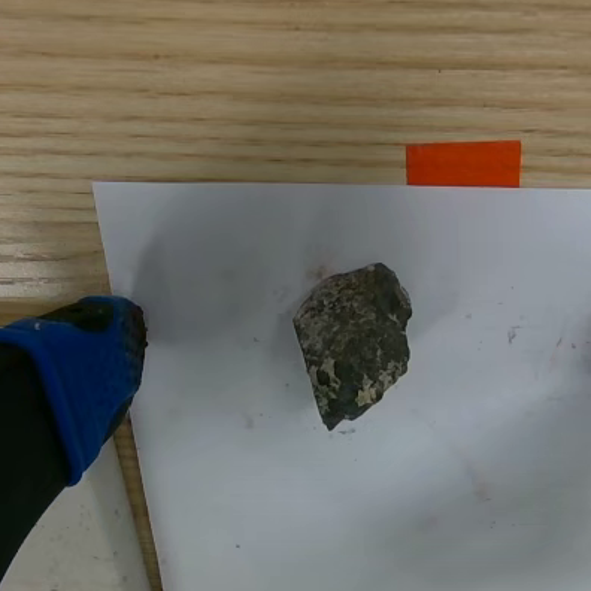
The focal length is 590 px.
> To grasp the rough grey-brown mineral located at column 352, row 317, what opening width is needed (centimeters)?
In reality, the rough grey-brown mineral located at column 352, row 317 is 1.9cm wide.
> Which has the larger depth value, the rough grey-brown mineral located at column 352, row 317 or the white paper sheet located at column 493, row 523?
Out of the rough grey-brown mineral located at column 352, row 317 and the white paper sheet located at column 493, row 523, the one further from the camera is the white paper sheet.
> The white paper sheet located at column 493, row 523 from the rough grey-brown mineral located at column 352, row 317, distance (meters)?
The white paper sheet located at column 493, row 523 and the rough grey-brown mineral located at column 352, row 317 are 0.073m apart.
